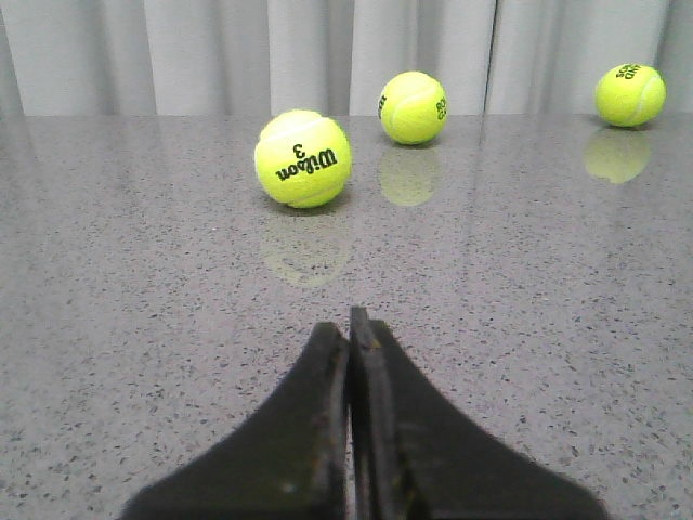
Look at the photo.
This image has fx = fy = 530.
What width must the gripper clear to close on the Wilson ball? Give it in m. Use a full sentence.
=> The true width of the Wilson ball is 0.067m.
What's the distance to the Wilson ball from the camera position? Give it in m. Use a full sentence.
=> From the viewpoint of this photo, the Wilson ball is 0.356m away.
